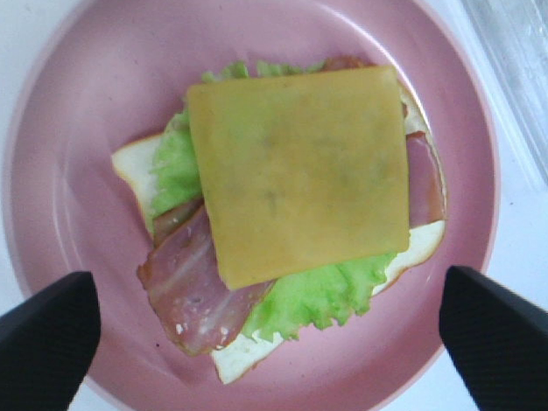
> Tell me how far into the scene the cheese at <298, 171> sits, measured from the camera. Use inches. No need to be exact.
7 inches
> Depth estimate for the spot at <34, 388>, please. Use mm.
91 millimeters
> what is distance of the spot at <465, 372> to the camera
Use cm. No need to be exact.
11 centimeters
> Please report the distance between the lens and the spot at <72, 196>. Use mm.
179 millimeters
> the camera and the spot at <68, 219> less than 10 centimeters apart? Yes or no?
no
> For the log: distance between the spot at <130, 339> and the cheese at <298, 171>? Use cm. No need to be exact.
11 centimeters
